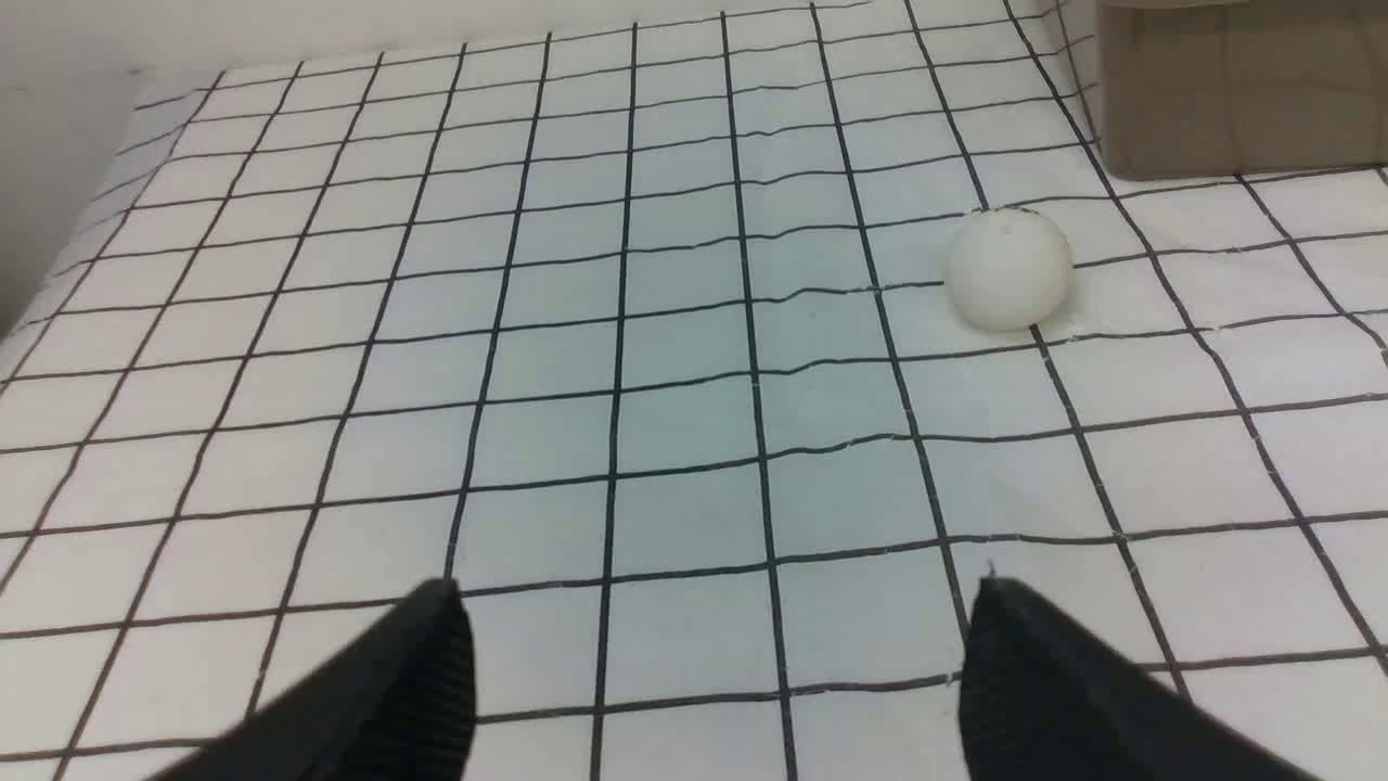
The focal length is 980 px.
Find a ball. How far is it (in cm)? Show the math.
Pixel: (1010, 269)
Edges: (945, 270), (1074, 270)
Span in pixels = 1074 - 945 = 129 px
Real span: about 4.0 cm
Depth = focal length * real span / span in pixels = 980 * 4.0 / 129 = 30.4 cm
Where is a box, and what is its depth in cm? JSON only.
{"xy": [1237, 97], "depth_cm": 34.3}
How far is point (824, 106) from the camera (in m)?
0.457
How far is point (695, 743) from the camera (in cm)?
24.7
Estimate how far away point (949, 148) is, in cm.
41.9
